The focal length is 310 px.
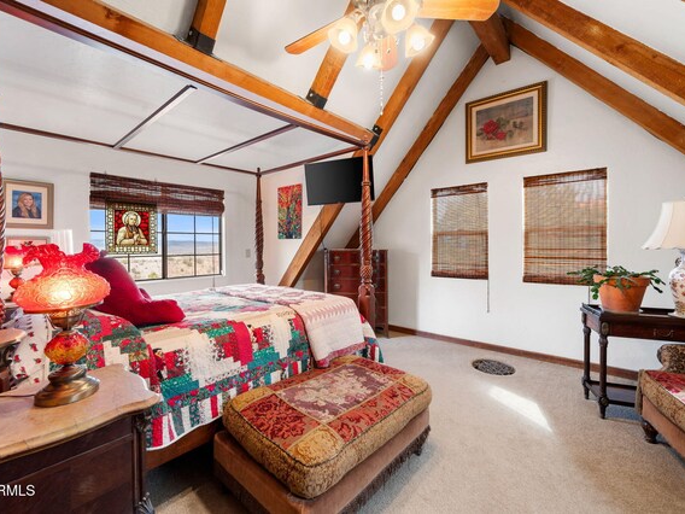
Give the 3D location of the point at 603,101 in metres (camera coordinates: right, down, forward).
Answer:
(2.46, -1.46, 3.05)

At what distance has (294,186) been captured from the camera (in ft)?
14.7

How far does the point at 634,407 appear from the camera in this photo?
2.28m

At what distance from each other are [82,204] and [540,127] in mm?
5053

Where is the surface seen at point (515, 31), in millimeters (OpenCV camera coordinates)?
(1832, -2392, 3402)

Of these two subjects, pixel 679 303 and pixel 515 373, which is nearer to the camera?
pixel 679 303

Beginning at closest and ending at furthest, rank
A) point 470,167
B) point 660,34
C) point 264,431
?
point 264,431 < point 660,34 < point 470,167

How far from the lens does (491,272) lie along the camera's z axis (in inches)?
149

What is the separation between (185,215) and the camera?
4386mm

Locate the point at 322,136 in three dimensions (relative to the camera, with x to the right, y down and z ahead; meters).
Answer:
(-0.22, -1.30, 3.41)

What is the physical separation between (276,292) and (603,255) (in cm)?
321

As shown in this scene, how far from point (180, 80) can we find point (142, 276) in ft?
9.46

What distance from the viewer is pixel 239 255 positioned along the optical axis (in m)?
4.85

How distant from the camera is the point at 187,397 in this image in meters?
1.55

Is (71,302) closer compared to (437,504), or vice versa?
(71,302)

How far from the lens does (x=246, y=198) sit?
4.91m

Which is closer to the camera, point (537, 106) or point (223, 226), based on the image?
point (537, 106)

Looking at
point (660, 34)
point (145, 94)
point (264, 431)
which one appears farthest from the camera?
point (145, 94)

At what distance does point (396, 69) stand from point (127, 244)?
3.72 meters

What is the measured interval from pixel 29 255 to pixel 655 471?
3.08 metres

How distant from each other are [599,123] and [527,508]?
336cm

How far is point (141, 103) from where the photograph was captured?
2.48 metres

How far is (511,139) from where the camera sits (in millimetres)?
3619
